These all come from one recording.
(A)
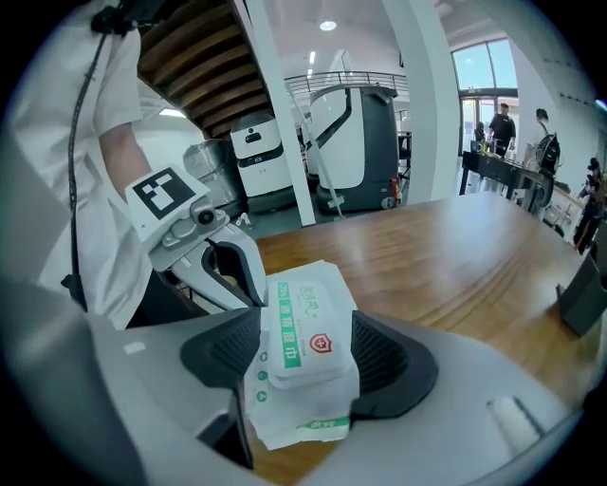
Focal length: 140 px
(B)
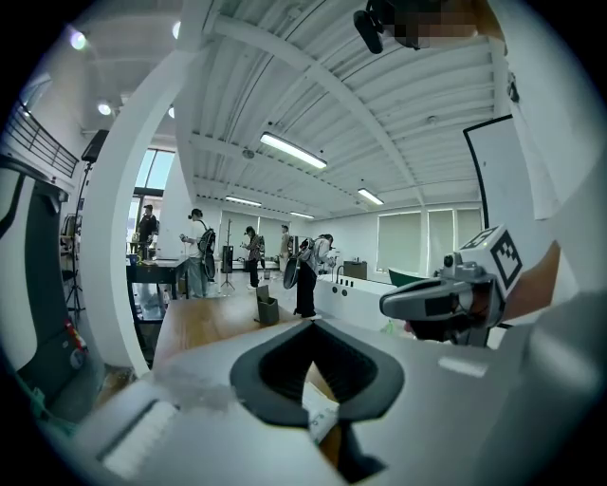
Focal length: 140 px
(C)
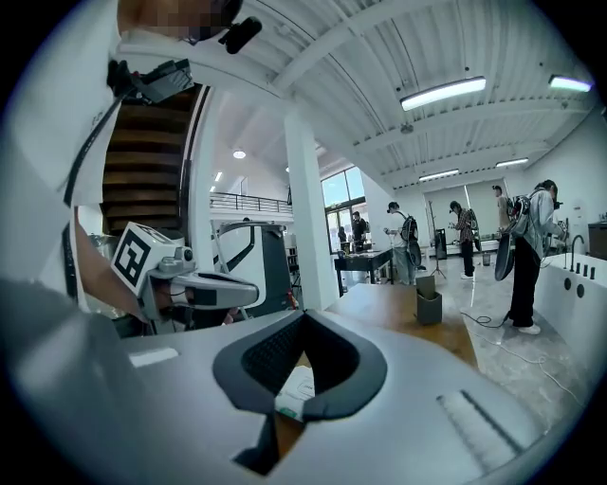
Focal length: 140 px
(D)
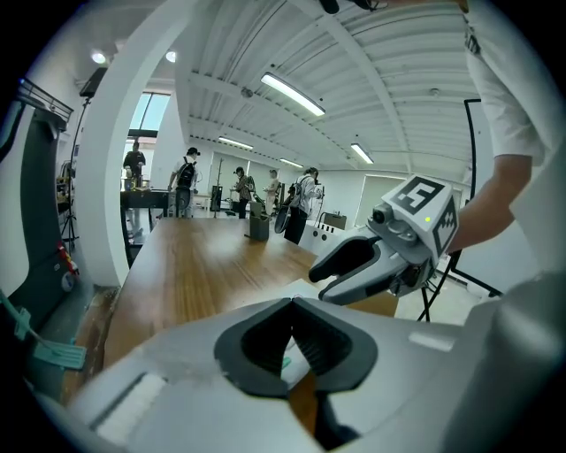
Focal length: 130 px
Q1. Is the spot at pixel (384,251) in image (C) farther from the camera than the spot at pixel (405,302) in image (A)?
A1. yes

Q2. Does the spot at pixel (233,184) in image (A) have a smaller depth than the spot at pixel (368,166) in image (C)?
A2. yes

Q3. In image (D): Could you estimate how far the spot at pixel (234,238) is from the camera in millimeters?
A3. 558 mm

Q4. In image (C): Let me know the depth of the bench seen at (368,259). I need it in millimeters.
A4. 1457 mm

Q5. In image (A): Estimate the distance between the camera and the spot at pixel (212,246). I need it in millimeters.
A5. 146 mm

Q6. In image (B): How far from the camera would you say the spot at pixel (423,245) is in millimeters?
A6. 3574 mm

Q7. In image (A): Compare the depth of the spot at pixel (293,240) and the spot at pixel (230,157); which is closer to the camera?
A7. the spot at pixel (293,240)

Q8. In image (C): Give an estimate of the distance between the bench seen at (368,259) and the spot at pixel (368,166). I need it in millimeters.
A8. 2719 mm

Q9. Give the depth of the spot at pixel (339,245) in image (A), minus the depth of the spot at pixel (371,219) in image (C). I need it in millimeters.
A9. -5370 mm

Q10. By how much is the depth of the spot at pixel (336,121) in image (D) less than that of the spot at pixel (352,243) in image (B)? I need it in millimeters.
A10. 2733 mm

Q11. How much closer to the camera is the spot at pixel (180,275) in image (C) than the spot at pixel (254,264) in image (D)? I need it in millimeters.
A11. 244 mm

